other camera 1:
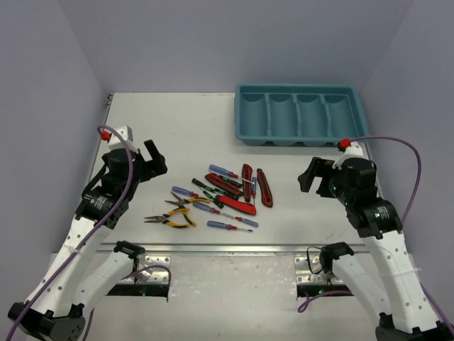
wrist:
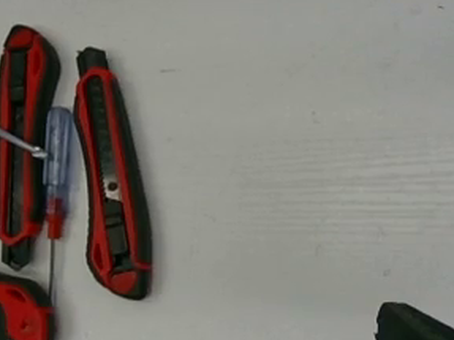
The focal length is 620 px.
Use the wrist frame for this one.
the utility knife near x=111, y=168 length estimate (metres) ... 0.152
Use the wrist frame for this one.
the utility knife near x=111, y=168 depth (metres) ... 0.373
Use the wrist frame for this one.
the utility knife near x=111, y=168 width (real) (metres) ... 0.032
